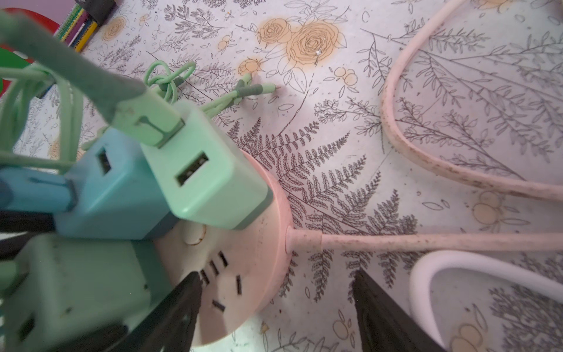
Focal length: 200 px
From the camera, how far is pixel (365, 169)? (Unit: centimeters) Leave out the unit. 12.2
How much distance separates the camera from pixel (322, 52)? (Unit: centimeters) Leave out the unit. 15.7
Can you tell how far pixel (403, 222) is from the camera? (Unit: centimeters) Leave out the unit. 10.8
Which is the more faraway one, pixel (59, 243) or pixel (237, 14)? pixel (237, 14)
Is pixel (46, 181) nearer to the camera than pixel (243, 67), or the other way round? pixel (46, 181)
How much distance lies between pixel (322, 52) and pixel (365, 169), point to point? (Unit: centimeters) Leave out the unit. 9.5
